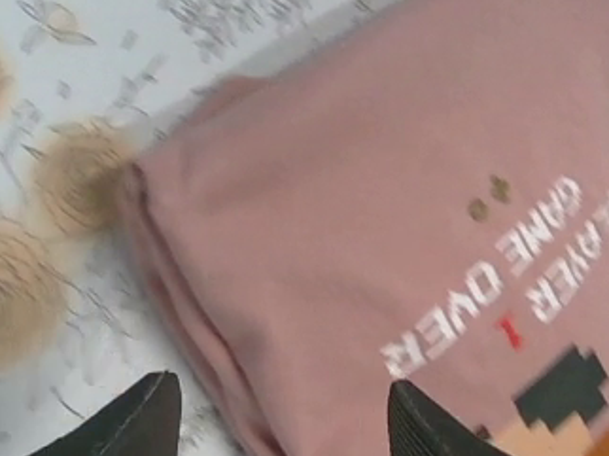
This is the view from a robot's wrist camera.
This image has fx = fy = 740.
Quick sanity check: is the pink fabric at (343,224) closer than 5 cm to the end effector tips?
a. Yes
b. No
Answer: b
